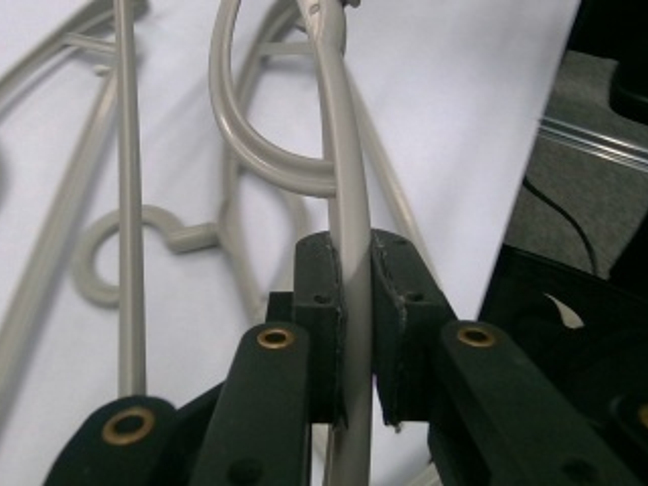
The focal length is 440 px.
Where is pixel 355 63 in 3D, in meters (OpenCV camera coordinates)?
(0.024, -0.138, 0.339)

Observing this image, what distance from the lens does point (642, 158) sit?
1.15 meters

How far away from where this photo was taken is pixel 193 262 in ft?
0.80

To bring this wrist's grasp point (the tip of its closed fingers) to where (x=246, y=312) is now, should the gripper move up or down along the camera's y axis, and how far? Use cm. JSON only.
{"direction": "down", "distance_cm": 2.9}

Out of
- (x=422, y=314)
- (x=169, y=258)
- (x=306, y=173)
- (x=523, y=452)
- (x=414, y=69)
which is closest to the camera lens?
(x=523, y=452)

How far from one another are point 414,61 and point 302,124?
110mm

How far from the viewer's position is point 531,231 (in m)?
1.03

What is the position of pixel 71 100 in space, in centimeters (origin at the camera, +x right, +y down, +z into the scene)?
(-18.2, -10.3, 30.8)

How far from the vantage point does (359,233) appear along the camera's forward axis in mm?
98

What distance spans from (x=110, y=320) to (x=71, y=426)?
0.05m

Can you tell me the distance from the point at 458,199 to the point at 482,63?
0.455ft

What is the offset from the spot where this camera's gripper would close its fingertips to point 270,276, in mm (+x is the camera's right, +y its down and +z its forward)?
(-34, 11, 126)

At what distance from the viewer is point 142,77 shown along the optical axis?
1.058 ft

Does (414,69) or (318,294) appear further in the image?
(414,69)

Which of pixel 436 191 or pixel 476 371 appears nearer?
pixel 476 371

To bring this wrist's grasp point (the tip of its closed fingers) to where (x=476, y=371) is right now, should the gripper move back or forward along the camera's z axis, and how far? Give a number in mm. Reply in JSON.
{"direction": "back", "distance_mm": 50}

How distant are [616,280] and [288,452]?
54.8 cm

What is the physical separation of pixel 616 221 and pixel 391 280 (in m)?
1.18

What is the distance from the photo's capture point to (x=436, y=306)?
0.08 m

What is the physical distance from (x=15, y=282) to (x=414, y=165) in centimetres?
24.5

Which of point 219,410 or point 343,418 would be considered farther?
point 343,418

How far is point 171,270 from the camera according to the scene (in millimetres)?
240

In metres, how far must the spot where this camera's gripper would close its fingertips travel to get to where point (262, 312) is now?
0.12

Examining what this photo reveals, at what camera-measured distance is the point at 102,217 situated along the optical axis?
0.833 ft

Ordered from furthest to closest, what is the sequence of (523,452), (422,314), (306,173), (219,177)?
1. (219,177)
2. (306,173)
3. (422,314)
4. (523,452)

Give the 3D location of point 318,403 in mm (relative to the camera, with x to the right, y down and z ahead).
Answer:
(-1, 29, 78)

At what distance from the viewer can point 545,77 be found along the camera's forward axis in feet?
1.11
